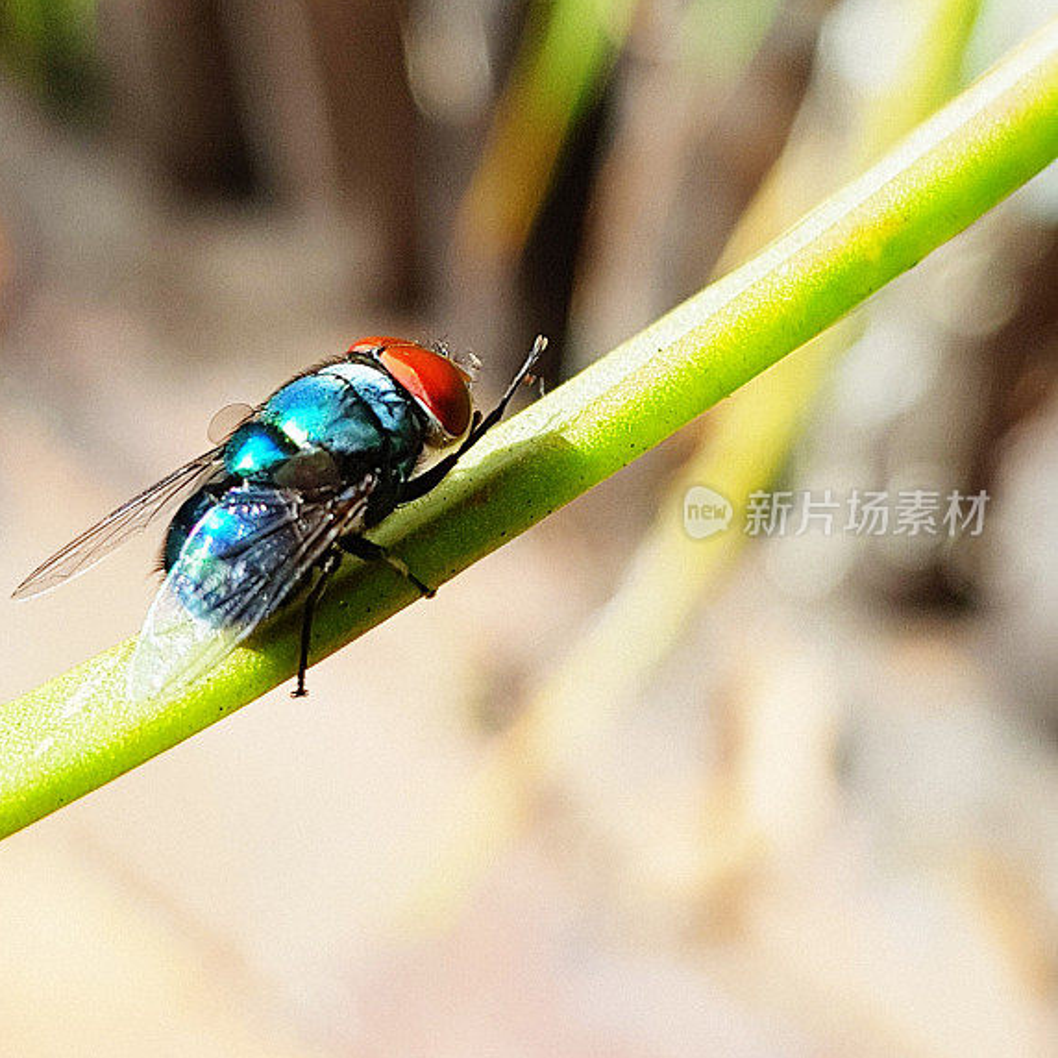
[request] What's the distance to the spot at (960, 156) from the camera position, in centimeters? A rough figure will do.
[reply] Around 4 centimeters.
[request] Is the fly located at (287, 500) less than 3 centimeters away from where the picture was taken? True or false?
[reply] false
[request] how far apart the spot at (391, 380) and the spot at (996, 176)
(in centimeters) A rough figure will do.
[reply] 2 centimeters
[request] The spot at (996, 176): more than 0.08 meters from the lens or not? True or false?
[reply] false
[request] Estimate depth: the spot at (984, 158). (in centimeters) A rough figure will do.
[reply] The spot at (984, 158) sits about 4 centimeters away.
